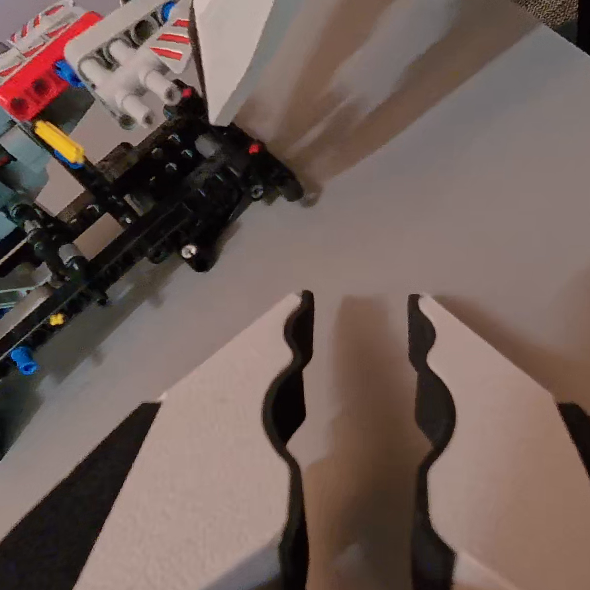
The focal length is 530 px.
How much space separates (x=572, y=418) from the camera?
8.4cm

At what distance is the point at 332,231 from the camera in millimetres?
190

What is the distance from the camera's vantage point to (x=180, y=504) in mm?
76

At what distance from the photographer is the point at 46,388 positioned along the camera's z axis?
218 mm

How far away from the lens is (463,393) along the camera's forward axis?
93 millimetres

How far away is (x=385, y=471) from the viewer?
14.5 centimetres

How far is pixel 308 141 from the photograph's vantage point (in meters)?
0.21

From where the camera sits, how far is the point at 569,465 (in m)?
0.07
